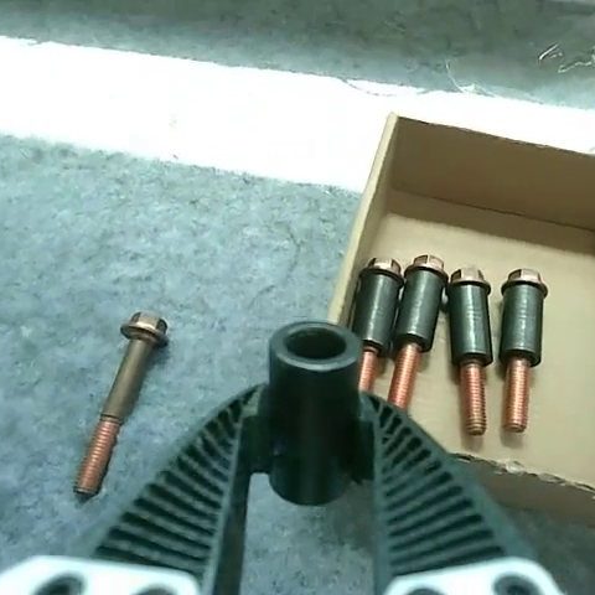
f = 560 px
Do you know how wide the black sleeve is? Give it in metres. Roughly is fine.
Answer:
In reality, the black sleeve is 0.02 m wide.
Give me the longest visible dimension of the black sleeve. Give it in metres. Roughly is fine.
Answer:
The object referred to as the black sleeve is roughly 0.04 m long.
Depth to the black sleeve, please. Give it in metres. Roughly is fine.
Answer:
The black sleeve is at a depth of 0.11 m.
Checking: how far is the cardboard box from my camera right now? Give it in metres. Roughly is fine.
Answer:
Judging by eye, the cardboard box is 0.28 m from the camera.
